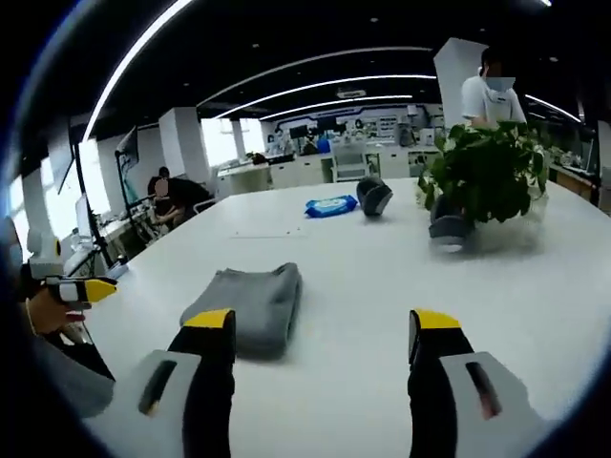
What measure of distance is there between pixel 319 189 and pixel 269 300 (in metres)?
0.80

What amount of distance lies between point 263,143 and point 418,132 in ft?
15.37

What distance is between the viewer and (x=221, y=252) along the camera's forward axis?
0.55 metres

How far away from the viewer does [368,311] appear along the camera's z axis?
28.8 centimetres

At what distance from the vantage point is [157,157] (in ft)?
12.04

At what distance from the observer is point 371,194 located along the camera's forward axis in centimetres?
55.4

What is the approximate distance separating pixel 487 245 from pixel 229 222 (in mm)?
883

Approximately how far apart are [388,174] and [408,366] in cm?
269.0

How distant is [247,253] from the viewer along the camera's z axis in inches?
20.63

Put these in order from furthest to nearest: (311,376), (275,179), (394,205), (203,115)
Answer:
1. (203,115)
2. (275,179)
3. (394,205)
4. (311,376)

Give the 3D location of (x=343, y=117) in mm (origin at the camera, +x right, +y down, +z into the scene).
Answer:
(847, -3241, 5564)

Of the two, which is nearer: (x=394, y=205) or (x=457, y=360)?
(x=457, y=360)

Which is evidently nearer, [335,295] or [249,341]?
[249,341]

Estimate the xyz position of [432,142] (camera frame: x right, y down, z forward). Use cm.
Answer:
(200.9, -138.6, 284.3)

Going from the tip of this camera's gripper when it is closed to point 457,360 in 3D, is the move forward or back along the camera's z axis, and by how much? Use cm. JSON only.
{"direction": "back", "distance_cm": 7.7}

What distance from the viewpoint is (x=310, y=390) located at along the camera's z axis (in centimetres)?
17.9

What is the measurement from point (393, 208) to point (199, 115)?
5.63m

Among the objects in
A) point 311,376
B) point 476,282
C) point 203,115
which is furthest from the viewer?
point 203,115

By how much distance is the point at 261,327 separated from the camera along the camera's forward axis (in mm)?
240

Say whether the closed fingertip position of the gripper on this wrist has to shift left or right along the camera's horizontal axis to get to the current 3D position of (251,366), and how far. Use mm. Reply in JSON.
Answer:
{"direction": "left", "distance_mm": 99}

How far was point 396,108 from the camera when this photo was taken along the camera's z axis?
16.631 feet

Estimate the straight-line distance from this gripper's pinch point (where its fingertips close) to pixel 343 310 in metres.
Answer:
0.19

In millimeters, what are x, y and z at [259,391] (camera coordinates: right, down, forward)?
(-70, 209, 179)

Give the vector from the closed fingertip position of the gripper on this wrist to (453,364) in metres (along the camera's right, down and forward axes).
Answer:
(0.041, -0.002, -0.079)

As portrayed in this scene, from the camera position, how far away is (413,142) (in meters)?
3.00

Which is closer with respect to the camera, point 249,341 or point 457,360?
point 457,360

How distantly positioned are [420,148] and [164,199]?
3.58 m
